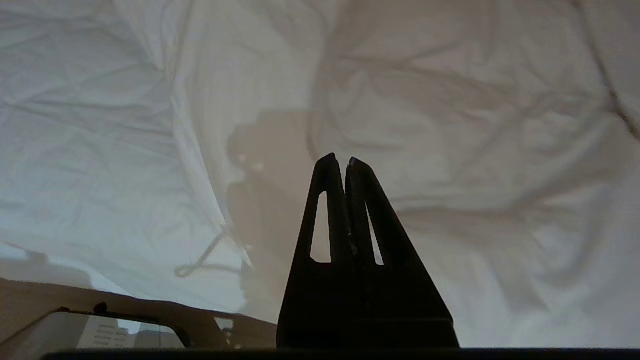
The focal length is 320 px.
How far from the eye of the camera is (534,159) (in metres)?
0.496

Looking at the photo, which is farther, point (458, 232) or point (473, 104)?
point (473, 104)

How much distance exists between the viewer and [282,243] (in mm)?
277

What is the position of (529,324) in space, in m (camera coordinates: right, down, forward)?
(0.244, 0.169, 0.375)

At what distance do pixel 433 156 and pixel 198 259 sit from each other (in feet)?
1.134

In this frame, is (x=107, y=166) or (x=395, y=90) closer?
(x=107, y=166)

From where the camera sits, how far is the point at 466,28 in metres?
0.573

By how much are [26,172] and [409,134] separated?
50.4cm

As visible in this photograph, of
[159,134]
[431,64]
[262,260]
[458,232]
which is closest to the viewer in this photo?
[262,260]

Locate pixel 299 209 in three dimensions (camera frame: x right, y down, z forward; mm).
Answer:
(-20, 25, 282)

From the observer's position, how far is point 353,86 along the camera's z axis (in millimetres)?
484

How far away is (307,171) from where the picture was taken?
27.4 centimetres

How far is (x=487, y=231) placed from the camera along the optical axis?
1.232 feet

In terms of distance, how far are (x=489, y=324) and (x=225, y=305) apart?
34.9cm

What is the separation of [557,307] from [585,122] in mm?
318

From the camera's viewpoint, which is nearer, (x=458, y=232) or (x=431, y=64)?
(x=458, y=232)

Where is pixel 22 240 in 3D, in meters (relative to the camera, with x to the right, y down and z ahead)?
(-0.382, 0.077, 0.409)

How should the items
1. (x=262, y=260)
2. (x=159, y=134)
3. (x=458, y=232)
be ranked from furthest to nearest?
(x=159, y=134) → (x=458, y=232) → (x=262, y=260)

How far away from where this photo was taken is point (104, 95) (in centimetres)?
45.9

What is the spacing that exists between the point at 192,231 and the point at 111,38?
34.3 centimetres

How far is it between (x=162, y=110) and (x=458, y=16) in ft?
1.743

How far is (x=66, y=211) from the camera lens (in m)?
0.399

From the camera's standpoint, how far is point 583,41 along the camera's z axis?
1.958 ft
